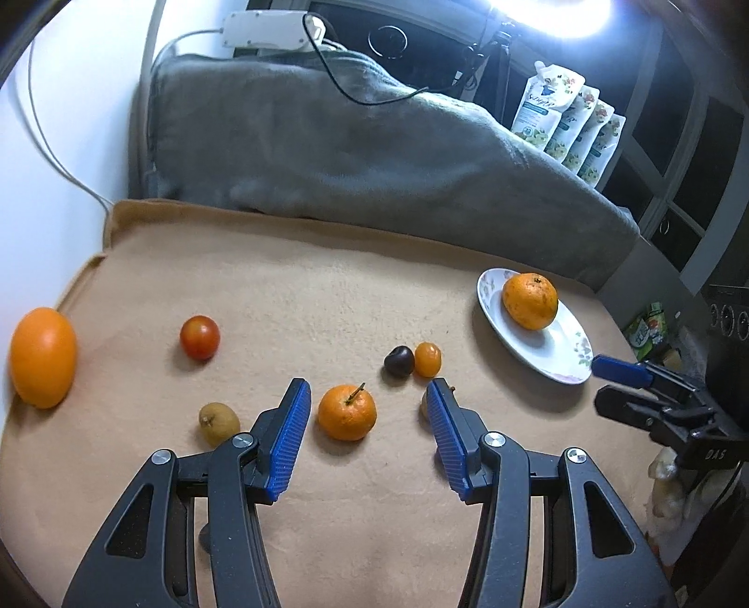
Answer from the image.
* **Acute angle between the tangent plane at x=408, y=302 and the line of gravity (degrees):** 90
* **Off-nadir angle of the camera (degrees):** 49
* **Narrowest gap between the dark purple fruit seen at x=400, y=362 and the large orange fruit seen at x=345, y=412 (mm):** 43
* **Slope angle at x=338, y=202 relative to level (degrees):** 82
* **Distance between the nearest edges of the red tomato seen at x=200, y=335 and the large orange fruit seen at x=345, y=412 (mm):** 84
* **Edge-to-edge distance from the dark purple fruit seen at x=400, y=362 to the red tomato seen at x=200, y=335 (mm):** 125
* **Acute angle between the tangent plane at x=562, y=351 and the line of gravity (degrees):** 63
